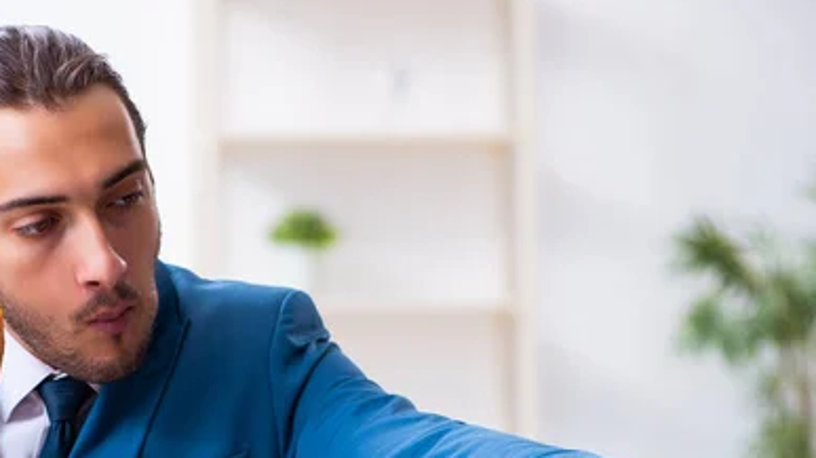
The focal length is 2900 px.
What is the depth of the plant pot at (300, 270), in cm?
514.5
